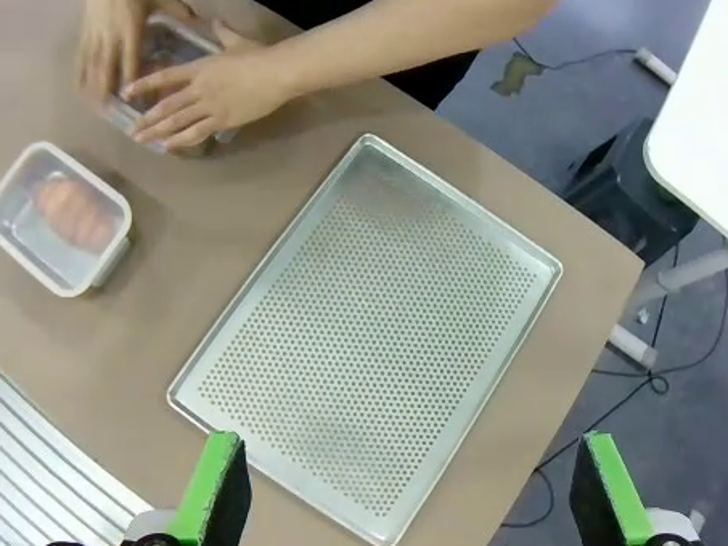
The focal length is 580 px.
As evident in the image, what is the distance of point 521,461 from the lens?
64.5 centimetres

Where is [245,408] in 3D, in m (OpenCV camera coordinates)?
(-0.136, 0.152, 0.636)

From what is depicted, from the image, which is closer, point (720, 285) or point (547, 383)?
point (547, 383)

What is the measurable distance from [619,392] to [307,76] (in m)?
1.386

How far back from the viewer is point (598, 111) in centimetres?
181.1

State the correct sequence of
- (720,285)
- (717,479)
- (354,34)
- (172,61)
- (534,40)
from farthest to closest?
(534,40)
(720,285)
(717,479)
(172,61)
(354,34)

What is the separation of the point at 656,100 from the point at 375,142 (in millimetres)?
1605

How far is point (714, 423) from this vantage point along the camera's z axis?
1555 mm

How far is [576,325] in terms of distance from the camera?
690mm

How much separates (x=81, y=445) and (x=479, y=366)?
48.3cm

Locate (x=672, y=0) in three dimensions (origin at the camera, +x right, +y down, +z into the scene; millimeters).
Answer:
(1258, -1146, 1988)

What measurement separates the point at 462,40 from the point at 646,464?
1466 mm

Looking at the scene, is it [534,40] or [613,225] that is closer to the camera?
[613,225]

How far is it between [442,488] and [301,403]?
0.620 ft

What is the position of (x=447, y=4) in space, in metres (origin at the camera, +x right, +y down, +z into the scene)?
(0.075, -0.254, 0.504)

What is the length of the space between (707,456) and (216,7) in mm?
1776

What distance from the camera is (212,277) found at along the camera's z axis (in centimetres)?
67.1

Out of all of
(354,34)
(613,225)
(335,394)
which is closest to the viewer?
(354,34)

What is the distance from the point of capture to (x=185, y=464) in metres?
0.617

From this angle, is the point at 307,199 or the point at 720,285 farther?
the point at 720,285

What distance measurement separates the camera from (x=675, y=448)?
152.9cm

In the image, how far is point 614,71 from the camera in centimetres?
186.0

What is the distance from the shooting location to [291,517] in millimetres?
611
